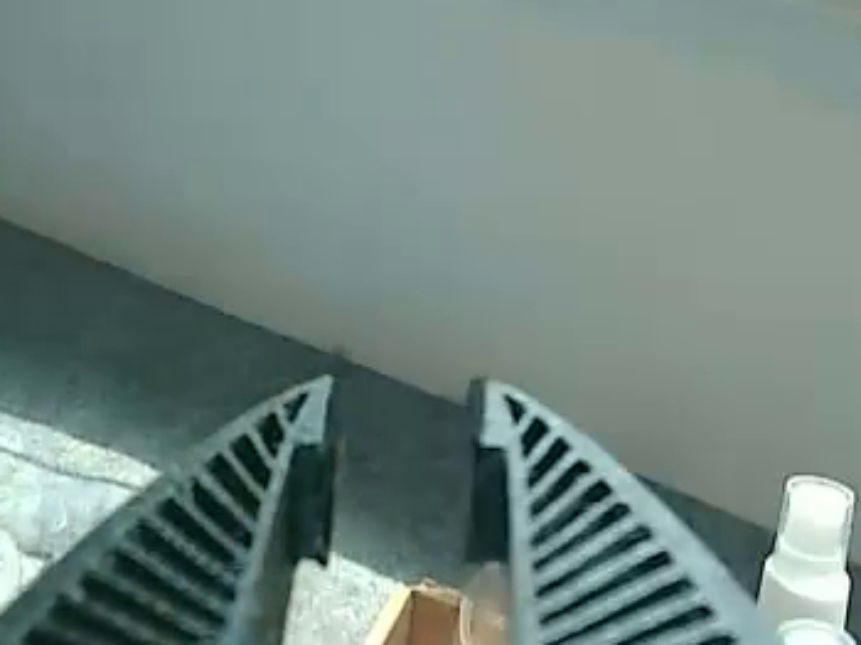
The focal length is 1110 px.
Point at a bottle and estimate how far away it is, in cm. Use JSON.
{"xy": [805, 584], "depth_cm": 28.9}
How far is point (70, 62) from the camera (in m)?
0.561
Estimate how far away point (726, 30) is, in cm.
41.4
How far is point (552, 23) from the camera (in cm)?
44.3
